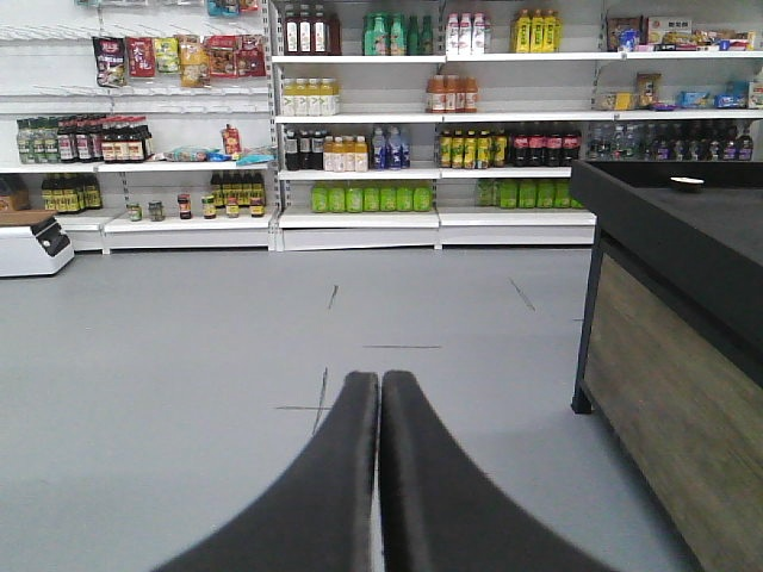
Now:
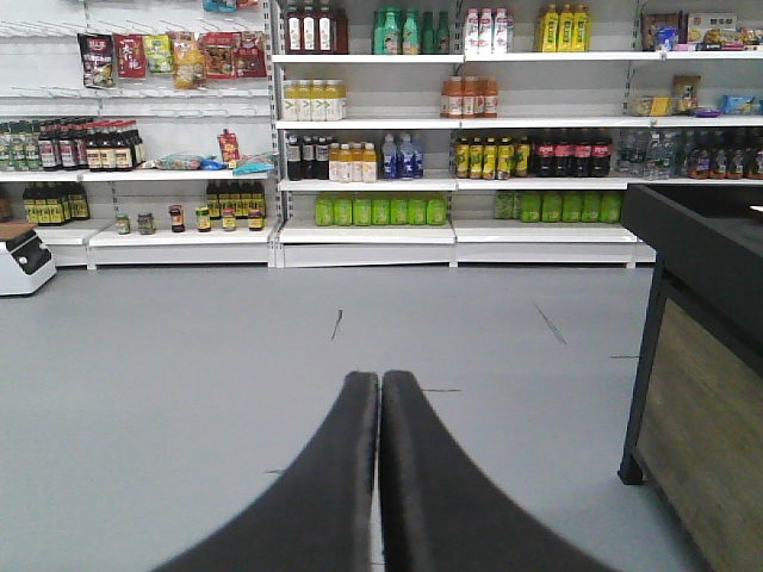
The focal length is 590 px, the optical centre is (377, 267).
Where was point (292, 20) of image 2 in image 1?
[290, 25]
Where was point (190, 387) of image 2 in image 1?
[205, 346]
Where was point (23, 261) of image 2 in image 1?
[46, 244]
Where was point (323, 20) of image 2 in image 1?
[318, 24]
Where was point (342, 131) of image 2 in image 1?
[336, 125]
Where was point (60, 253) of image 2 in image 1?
[77, 238]
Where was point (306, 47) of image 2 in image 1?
[303, 48]
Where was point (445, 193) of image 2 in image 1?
[430, 182]
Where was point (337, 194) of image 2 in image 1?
[332, 183]
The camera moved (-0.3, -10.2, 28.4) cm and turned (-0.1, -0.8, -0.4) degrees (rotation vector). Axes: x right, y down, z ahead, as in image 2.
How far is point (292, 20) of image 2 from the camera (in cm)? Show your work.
Match in image 1: (290, 25)
Lens distortion: small
Without the rotation = (290, 25) rotated by (0.1, 0.8, 0.4) degrees = (300, 24)
Parallax in x = 300 − 292 = 8 px, too small to triangulate
Depth ≈ 269.6 cm
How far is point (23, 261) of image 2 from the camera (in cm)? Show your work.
Match in image 1: (46, 244)
Lens distortion: small
Without the rotation = (46, 244) rotated by (0.1, 0.8, 0.4) degrees = (57, 241)
Parallax in x = 57 − 23 = 34 px
Pixels from centre = 57 − 377 = -320 px
Depth = (focal length × move right − pixels from centre × move ahead) / parallax = (590 × (-0.3) − (-320) × 28.4) / 34 = (-177 − (-9088)) / 34 = 8911 / 34 = 262.1 cm
